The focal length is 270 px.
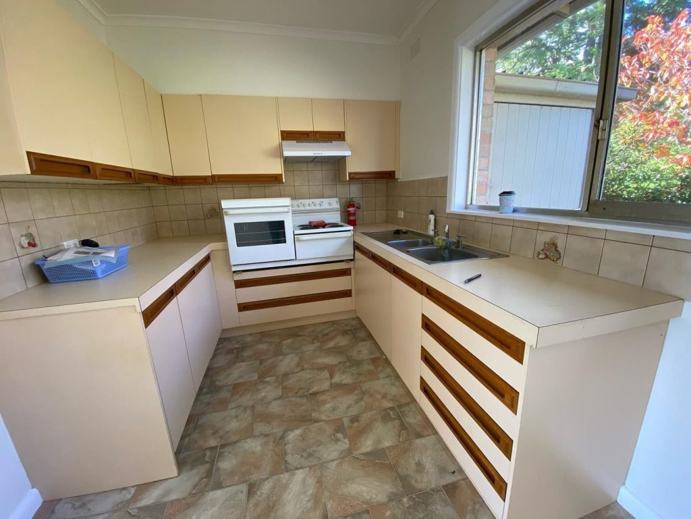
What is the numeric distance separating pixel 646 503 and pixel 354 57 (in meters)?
3.49

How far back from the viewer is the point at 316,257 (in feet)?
8.20

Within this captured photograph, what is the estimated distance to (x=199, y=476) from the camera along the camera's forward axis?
1303mm

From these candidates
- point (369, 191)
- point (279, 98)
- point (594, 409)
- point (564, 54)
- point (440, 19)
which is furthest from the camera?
point (369, 191)

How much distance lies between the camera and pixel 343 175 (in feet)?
9.08

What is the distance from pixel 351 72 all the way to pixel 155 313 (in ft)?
8.83

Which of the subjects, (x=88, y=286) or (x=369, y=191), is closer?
(x=88, y=286)

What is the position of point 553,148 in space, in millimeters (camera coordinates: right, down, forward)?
(1420, -762, 1878)

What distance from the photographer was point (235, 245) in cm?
229

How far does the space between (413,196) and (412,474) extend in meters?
2.08

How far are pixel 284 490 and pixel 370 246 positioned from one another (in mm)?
1544

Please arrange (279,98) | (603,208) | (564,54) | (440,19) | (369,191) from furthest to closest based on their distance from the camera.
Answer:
(369,191)
(279,98)
(440,19)
(564,54)
(603,208)

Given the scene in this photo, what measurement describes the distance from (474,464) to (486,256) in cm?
100

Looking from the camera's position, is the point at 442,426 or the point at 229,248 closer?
the point at 442,426

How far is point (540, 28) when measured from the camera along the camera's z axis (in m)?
1.50

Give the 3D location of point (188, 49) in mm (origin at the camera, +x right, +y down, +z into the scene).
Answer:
(-1375, -1840, 2406)

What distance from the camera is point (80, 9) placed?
200cm

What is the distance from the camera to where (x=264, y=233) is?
7.71ft

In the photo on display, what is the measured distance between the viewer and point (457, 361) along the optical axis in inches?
46.9

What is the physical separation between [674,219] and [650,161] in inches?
10.1

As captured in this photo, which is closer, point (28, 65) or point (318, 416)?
point (28, 65)

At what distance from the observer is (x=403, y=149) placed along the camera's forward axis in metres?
2.74

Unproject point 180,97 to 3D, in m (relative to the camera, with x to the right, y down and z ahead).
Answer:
(-1.40, -1.37, 2.32)
